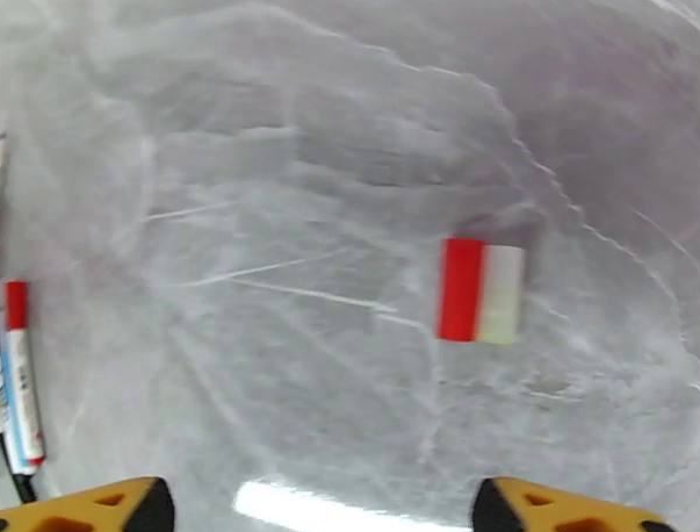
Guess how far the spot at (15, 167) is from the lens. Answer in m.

about 0.336 m

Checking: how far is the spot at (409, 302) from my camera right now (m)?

about 0.202 m

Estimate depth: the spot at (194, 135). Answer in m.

about 0.252 m

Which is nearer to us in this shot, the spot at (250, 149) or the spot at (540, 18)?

the spot at (540, 18)

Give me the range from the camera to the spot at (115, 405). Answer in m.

about 0.268 m

